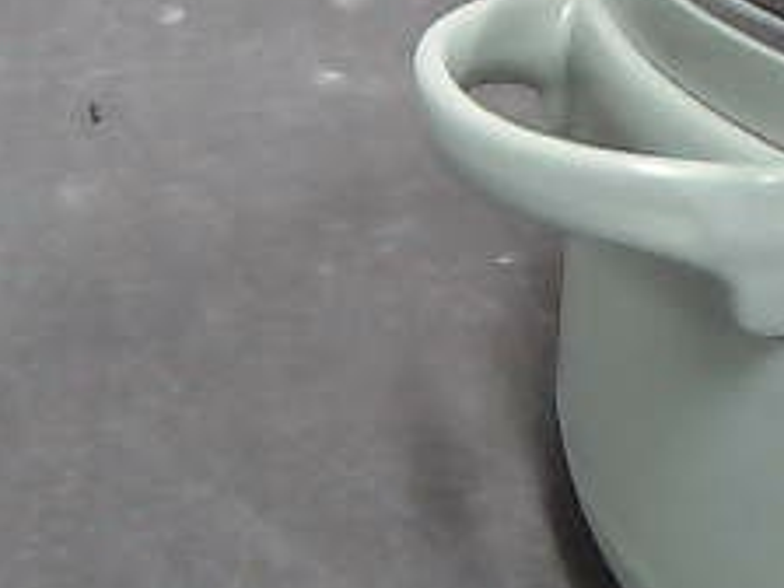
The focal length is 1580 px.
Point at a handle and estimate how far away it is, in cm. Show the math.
Pixel: (624, 148)
Edge pixels: (567, 234), (683, 94)
Size in the image = sqrt((683 - 567)**2 + (234 - 94)**2) = 182 px
Actual size ~ 2.6 cm
Depth = focal length * actual size / size in the image = 1580 * 2.6 / 182 = 22.6 cm
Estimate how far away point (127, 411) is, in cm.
37.4
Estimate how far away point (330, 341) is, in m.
0.398
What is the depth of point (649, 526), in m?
0.266
